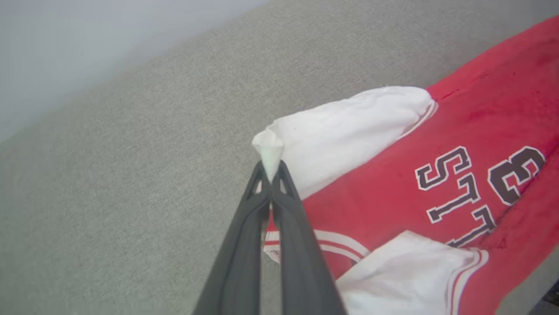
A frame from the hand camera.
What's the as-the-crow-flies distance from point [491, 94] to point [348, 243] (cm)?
25.2 cm

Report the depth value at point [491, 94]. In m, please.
0.247 m

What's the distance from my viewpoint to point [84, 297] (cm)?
19.1 cm

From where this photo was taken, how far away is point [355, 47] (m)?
0.287 m

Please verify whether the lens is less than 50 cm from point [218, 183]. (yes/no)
Yes

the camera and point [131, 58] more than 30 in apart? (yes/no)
No

